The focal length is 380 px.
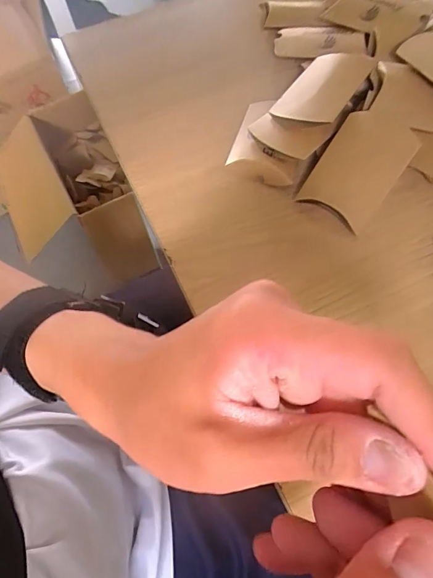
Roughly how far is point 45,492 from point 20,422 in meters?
0.072

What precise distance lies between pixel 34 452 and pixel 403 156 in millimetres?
388

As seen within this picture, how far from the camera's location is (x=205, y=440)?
0.392ft

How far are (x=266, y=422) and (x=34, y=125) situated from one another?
43.16 inches

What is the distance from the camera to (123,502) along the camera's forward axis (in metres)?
0.390

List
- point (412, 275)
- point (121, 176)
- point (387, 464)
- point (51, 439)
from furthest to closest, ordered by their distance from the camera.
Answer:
point (121, 176) > point (51, 439) > point (412, 275) > point (387, 464)

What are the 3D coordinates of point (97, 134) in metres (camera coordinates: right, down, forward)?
(-0.317, -0.411, 1.010)

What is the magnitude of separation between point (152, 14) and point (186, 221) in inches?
11.21

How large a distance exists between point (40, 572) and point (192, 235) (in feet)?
0.931

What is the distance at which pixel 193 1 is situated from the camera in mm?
415

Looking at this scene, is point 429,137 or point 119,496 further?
point 119,496

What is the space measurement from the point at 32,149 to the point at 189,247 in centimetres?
91.8

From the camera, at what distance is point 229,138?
0.340 meters

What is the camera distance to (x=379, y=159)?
0.946 ft

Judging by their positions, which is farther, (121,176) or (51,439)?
(121,176)

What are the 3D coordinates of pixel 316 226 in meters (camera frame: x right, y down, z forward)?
(0.077, -0.048, 0.294)

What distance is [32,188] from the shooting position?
111.8 cm

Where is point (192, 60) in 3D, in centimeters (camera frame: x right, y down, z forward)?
(-2.4, -22.7, 37.7)

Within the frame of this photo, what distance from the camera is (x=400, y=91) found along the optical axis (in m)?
0.301

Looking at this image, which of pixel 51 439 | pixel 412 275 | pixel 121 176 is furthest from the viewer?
pixel 121 176

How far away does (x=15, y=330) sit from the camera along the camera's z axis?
19.7 centimetres

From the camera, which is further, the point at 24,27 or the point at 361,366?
the point at 24,27

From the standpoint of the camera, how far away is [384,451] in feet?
0.362
